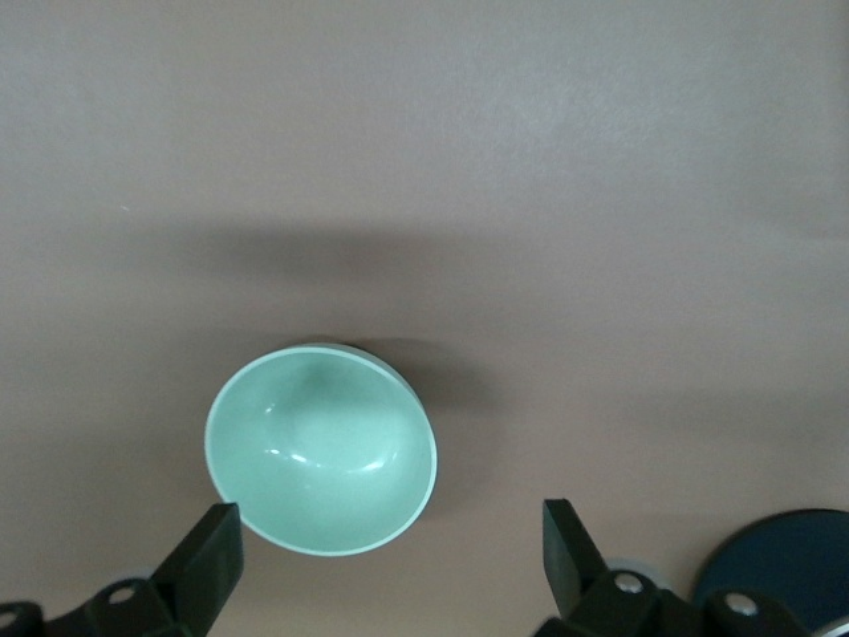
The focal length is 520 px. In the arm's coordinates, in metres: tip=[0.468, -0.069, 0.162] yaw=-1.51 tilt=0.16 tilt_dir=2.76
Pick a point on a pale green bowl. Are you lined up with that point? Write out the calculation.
Pale green bowl: pixel (323, 447)
Spot straight below the gripper: (426, 347)
Offset right in the picture: about -0.069 m
Offset up in the picture: about -0.070 m
Picture right, in the arm's axes = (cos(yaw), sin(yaw)) = (cos(-1.51), sin(-1.51)) = (0.061, -0.998)
Picture up, in the arm's axes = (-sin(yaw), cos(yaw)) = (0.998, 0.061)
Move = offset right * picture right + offset up * picture up = -0.069 * (0.061, -0.998) + (-0.070) * (0.998, 0.061) = (-0.074, 0.065) m
Target = tip + move = (0.468, -0.069) + (-0.074, 0.065) = (0.394, -0.004) m
Length of the move = sqrt((-0.074)^2 + 0.065^2) = 0.098 m
Lined up (within 0.02 m)? 0.098 >= 0.02, so no
